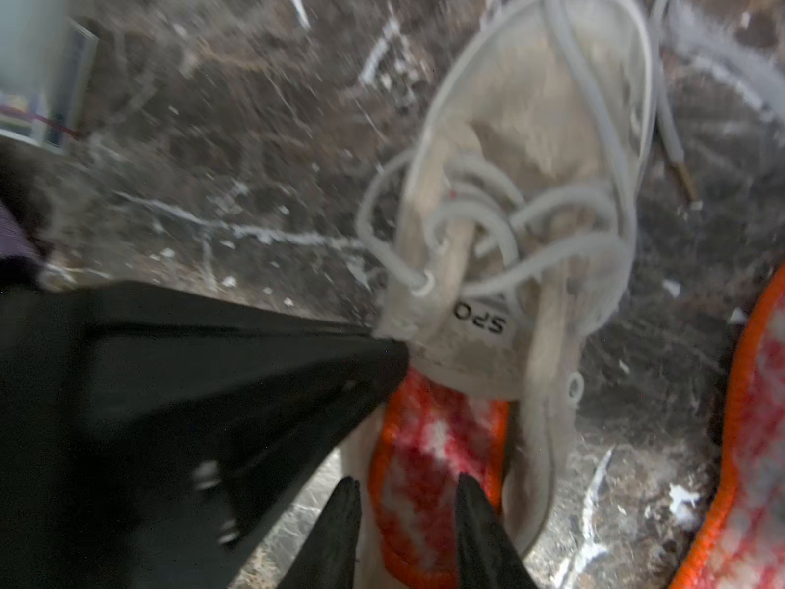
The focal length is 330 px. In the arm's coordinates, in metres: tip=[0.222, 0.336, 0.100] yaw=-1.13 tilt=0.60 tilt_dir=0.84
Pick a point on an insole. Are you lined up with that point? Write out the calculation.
Insole: pixel (436, 433)
Where the gripper would land if it went straight down: (432, 444)
Gap right in the picture ≈ 0.002 m
Gap up in the picture ≈ 0.005 m
Picture right, in the arm's axes = (cos(yaw), sin(yaw)) = (cos(-1.13), sin(-1.13)) = (0.427, -0.904)
Picture up, in the arm's axes = (-sin(yaw), cos(yaw)) = (0.904, 0.427)
Move = gap right · picture right + gap up · picture up = 0.002 · (0.427, -0.904) + 0.005 · (0.904, 0.427) = (0.005, 0.000) m
Goal = tip + move = (0.222, 0.336) + (0.005, 0.000) = (0.227, 0.336) m
Distance to move = √(0.005² + 0.000²) = 0.005 m
Lined up (within 0.02 m)? 0.005 < 0.02, so yes
